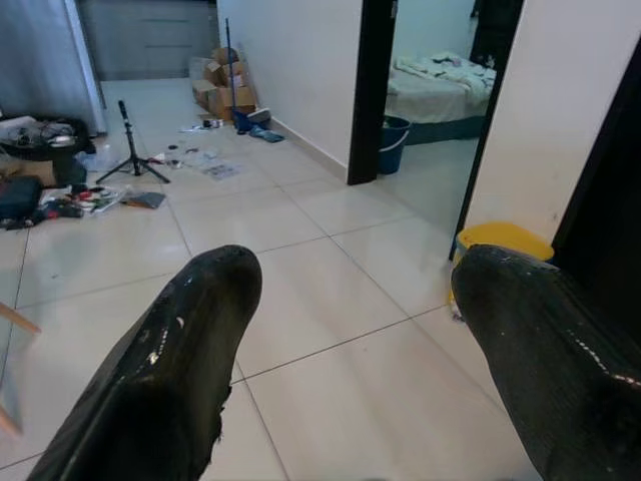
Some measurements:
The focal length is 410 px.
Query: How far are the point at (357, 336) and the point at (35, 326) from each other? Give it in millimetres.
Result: 908 millimetres
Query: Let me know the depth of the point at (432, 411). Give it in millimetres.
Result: 994 millimetres
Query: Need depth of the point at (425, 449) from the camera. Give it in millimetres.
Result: 918 millimetres
